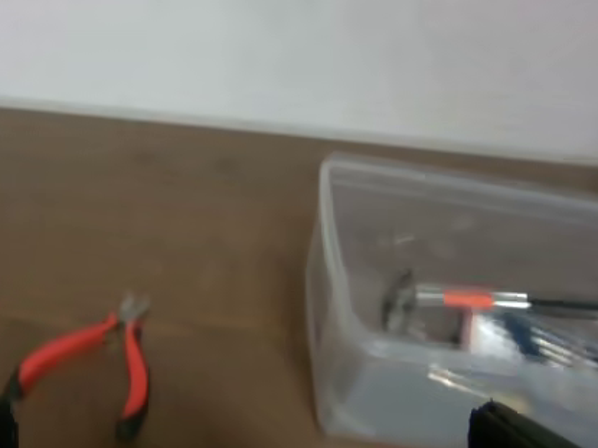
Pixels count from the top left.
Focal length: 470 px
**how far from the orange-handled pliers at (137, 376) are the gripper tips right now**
I'd put it at 21.4 cm.

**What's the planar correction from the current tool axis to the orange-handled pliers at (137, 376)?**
Move 6.8 cm left and 12.4 cm down.

